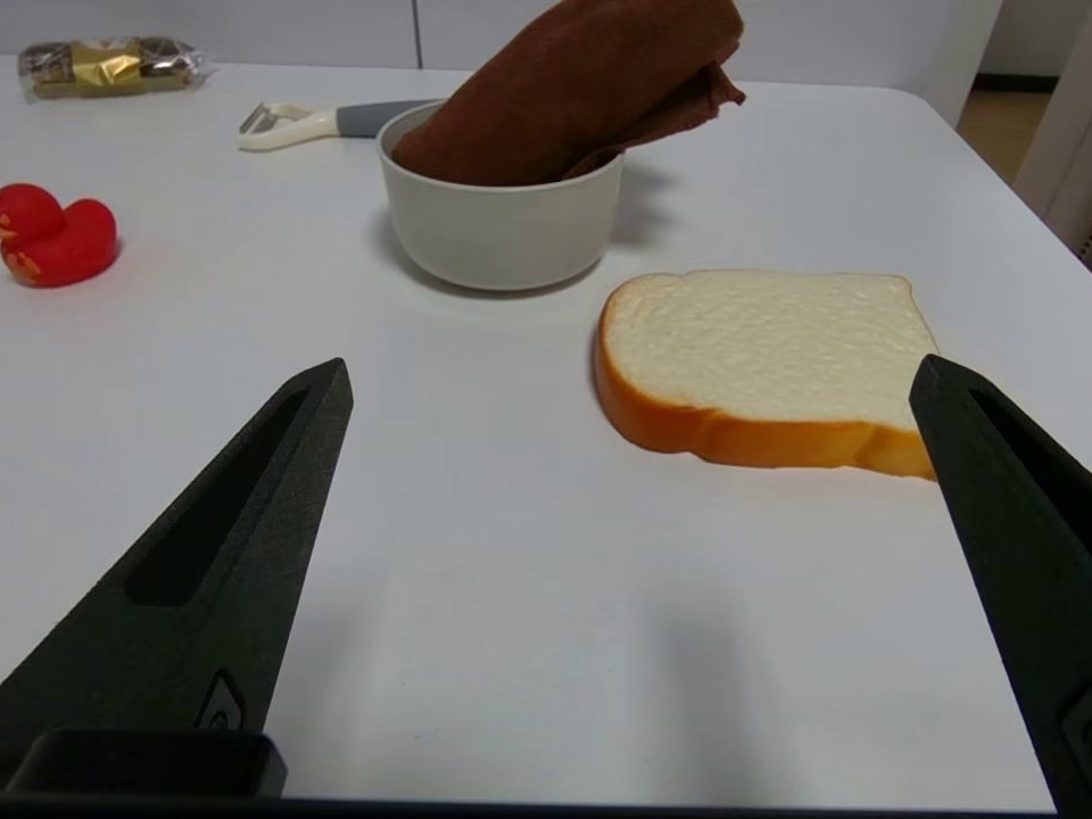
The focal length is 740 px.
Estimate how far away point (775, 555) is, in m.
0.24
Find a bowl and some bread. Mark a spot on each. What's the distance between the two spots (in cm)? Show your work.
Bowl: at (501, 232), depth ≈ 31.1 cm
Bread: at (760, 365), depth ≈ 27.4 cm
Difference in the image plane ≈ 11.5 cm
Depth difference = 31.1 - 27.4 = 3.7 cm
Distance = √(difference in the image plane² + depth difference²) = √(11.5² + 3.7²) = 12.1 cm
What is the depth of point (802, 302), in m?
0.31
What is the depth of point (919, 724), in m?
0.20
